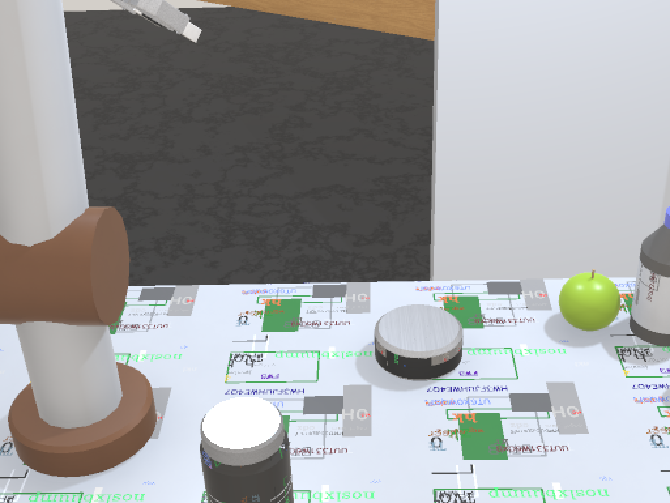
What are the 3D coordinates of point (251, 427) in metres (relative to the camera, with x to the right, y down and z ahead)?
(-0.055, 0.117, 0.627)

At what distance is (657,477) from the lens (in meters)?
0.774

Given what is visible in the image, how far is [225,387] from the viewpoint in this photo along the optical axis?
2.937 feet

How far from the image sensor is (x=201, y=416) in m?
0.861

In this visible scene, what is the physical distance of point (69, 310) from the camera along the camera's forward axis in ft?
2.378

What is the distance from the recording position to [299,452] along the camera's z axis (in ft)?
2.674

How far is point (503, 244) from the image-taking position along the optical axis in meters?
2.333

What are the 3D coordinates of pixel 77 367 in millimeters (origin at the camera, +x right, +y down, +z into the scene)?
(-210, 95, 773)

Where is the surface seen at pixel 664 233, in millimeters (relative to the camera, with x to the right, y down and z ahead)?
(309, -17, 888)

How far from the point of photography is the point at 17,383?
912 millimetres

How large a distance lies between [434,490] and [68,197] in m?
0.372

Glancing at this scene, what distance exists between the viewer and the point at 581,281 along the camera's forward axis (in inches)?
36.60

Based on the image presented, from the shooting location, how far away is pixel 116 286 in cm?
76.9
